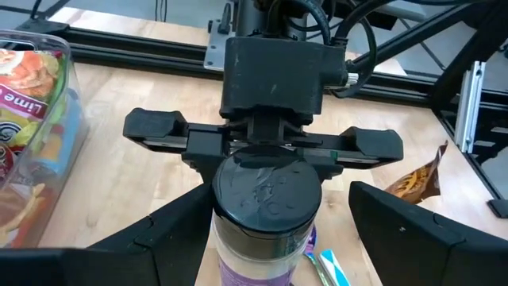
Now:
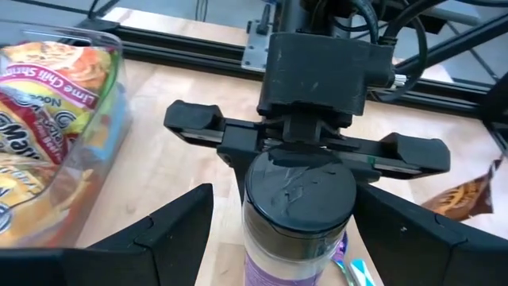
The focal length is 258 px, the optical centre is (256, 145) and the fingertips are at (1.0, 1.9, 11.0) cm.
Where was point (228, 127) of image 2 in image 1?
[191, 133]
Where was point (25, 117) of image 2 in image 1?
out of view
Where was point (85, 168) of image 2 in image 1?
[35, 182]
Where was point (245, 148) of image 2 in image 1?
[211, 152]
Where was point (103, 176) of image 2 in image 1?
[58, 190]
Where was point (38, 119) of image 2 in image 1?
out of view
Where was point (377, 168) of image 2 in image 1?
[339, 160]
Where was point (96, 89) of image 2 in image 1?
[43, 96]
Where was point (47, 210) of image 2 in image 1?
out of view
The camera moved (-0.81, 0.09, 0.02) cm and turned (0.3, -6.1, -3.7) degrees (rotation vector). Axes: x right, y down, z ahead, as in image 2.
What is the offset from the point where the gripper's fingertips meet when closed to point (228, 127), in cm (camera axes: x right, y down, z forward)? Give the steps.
In image 1: (191, 133)
Lens distortion: small
With the camera's turn undone = (191, 133) rotated by (-0.3, 6.1, 3.7) degrees = (220, 131)
Shift in x = 220 - 228 = -8 px, too small to triangulate
Depth ≈ 17.0 cm
Right of the camera = (x - centre x) * depth / focal length = (228 - 256) * 17.0 / 258 = -1.8 cm
Down from the camera = (y - centre y) * depth / focal length = (127 - 145) * 17.0 / 258 = -1.2 cm
From the fingertips = (right, down, depth) - fingertips = (-1.8, -1.2, 17.0) - (1.0, 1.9, 11.0) = (-2.8, -3.1, 6.0) cm
Is that point where the fingertips would close? no
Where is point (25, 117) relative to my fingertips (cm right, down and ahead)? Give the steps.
In image 1: out of view, so can't triangulate
Depth ≈ 20.4 cm
Right of the camera ≈ -18.5 cm
Down from the camera ≈ -2.3 cm
From the fingertips = (right, down, depth) - fingertips = (-18.5, -2.3, 20.4) - (1.0, 1.9, 11.0) = (-19.5, -4.2, 9.4) cm
Is that point where the fingertips would close? no
